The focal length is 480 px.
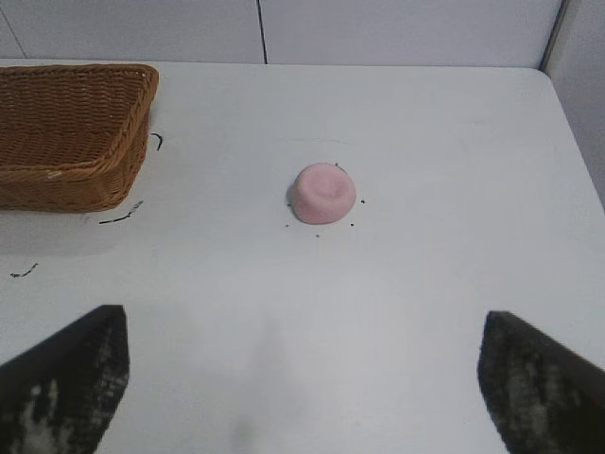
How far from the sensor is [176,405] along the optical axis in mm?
367

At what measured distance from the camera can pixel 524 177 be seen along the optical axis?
52.8cm

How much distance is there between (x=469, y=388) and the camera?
0.369 m

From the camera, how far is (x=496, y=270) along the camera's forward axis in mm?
445

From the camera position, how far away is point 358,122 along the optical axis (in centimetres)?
60.2

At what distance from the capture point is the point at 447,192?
514 mm

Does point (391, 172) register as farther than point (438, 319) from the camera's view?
Yes

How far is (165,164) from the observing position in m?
0.558

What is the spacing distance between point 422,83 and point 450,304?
1.148ft

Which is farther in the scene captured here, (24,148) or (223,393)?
(24,148)

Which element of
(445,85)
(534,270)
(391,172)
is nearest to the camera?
(534,270)

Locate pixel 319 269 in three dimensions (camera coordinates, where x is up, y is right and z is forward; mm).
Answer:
(-49, 12, 450)

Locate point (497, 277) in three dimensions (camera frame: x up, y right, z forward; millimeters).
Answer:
(-55, 173, 439)

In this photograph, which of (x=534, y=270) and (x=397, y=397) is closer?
(x=397, y=397)

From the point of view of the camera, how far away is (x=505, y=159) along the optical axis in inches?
21.56

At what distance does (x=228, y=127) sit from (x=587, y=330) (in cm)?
43.5

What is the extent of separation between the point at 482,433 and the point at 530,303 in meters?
0.128

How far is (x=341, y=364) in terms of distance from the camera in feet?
1.264

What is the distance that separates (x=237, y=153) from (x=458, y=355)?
326mm

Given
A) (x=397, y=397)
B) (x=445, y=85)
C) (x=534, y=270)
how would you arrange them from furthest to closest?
1. (x=445, y=85)
2. (x=534, y=270)
3. (x=397, y=397)

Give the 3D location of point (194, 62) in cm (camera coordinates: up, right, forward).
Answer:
(22.4, -16.2, 71.1)

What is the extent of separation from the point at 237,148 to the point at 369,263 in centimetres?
22.1

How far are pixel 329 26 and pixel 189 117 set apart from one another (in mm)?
229
